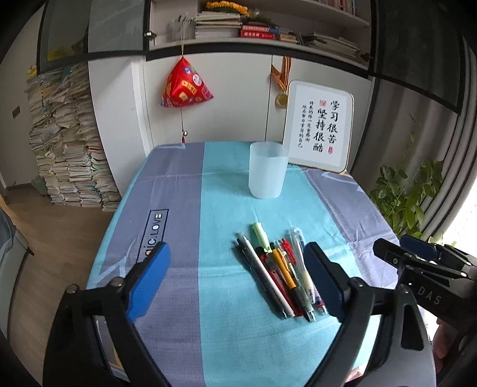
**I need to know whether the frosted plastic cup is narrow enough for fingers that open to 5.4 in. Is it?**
Yes

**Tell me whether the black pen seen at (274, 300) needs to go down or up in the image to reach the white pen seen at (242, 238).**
up

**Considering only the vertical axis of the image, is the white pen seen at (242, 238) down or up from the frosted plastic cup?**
down

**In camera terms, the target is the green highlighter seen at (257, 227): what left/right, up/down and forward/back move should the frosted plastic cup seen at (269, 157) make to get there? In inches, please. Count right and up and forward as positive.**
(-0.8, -4.5, -0.5)

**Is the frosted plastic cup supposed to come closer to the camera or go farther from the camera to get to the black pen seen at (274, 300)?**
closer

